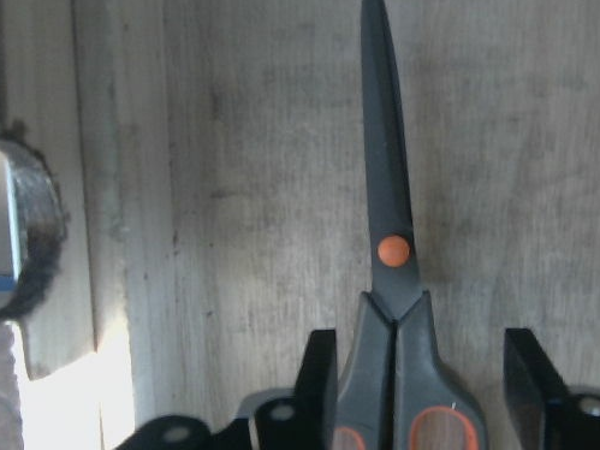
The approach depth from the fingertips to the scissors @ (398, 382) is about 2 centimetres.
